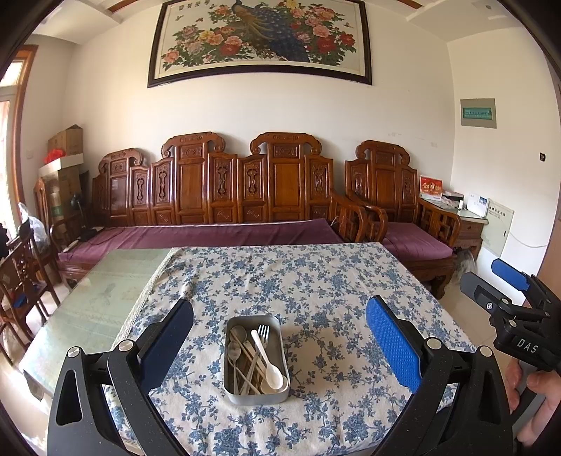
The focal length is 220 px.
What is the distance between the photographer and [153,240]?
4.045ft

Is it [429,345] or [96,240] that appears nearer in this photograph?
[429,345]

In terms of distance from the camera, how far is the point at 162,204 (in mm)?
1481

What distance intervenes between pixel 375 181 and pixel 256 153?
94.8cm

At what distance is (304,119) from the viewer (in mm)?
1435

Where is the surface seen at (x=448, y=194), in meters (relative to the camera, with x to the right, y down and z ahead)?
(1.563, -0.408, 1.522)

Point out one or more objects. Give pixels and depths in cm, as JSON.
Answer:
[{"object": "blue floral tablecloth", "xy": [316, 281], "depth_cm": 71.3}, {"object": "metal tin", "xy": [256, 395], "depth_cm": 30.0}]

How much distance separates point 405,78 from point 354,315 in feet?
6.57

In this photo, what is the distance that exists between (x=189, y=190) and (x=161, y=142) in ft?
1.61

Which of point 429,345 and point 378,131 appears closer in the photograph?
point 429,345

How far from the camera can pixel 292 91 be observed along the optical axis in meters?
1.34

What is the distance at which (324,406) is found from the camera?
1.043 feet

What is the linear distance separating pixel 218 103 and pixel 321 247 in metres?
1.29

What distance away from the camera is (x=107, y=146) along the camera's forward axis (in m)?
1.33

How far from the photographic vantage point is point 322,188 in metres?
1.55

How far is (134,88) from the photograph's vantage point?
1.17m

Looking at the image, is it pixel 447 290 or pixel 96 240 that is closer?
pixel 96 240

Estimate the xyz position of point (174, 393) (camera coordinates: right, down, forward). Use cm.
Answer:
(-21.7, 31.7, 32.0)
